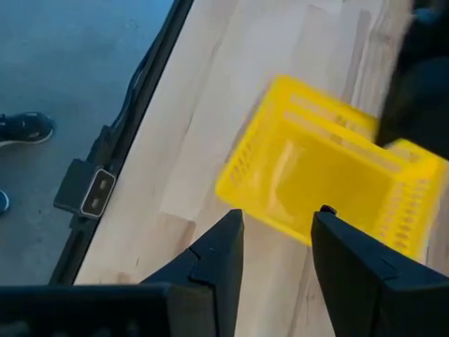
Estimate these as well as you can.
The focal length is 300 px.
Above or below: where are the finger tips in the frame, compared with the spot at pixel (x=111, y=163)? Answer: below
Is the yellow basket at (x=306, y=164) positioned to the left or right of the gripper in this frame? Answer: right
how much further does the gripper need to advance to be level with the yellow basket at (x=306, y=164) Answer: 231 millimetres
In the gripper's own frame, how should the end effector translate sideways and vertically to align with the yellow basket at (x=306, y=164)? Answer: right 53 millimetres, down 60 millimetres
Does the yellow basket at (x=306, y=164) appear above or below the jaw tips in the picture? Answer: above
